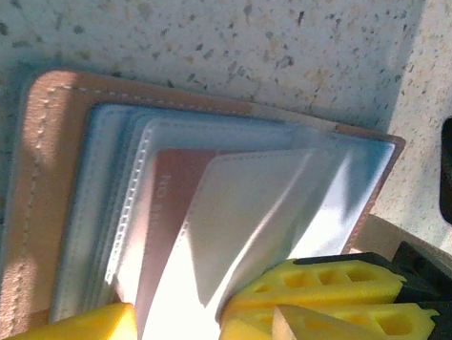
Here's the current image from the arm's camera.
To centre the card holder @ (31,198) in the shot, which way should the camera pan, right or left?
1: left
2: right
1
To hide the part of the card holder @ (31,198), which half of the photo should you cover, the right or left?
1: left
2: right
1
